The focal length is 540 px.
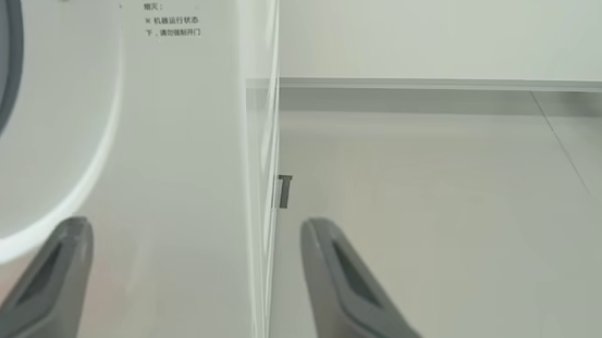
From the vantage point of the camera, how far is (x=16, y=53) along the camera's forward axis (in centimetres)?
29.6

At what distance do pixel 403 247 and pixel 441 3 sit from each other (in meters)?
0.39

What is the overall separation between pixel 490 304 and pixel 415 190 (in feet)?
0.75

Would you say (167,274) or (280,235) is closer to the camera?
(167,274)

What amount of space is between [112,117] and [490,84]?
0.80 metres

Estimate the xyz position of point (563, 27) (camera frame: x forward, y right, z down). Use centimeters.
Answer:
(92.8, 38.5, -21.0)

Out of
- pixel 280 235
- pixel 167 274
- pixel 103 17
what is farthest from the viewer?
pixel 280 235

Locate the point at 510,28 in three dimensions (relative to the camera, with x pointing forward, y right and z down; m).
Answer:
(0.926, 0.310, -0.211)

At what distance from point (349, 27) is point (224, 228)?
63.6cm

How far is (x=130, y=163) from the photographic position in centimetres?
31.9

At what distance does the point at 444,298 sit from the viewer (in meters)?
0.69

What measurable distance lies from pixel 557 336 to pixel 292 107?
0.60 meters

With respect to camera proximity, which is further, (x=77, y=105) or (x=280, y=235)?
(x=280, y=235)

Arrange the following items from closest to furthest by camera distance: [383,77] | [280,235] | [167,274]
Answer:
[167,274] < [280,235] < [383,77]

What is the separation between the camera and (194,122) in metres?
0.30

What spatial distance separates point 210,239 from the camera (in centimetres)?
35.7

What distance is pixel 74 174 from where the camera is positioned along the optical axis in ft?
1.10

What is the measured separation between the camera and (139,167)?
32.2 centimetres

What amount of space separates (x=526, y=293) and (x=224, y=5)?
0.58 m

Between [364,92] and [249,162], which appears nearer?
[249,162]

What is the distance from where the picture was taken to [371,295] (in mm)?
95

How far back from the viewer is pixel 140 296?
0.39 metres

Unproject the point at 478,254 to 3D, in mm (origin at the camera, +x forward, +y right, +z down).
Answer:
(759, 228, 115)
